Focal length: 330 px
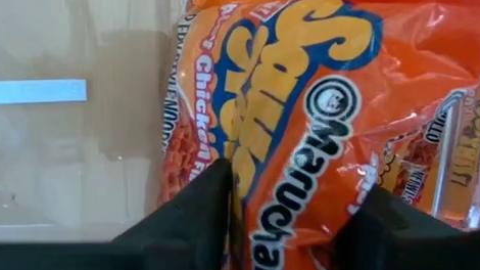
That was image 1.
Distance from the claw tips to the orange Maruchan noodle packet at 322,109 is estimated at 46 millimetres.
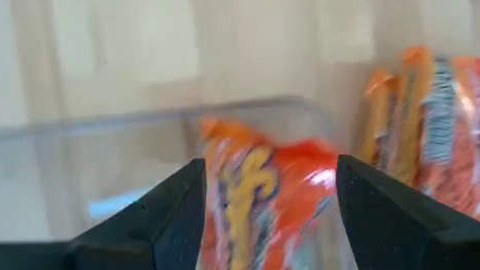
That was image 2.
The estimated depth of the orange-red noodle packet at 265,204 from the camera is 187 millimetres.
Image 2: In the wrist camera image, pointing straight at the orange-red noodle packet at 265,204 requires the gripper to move down.
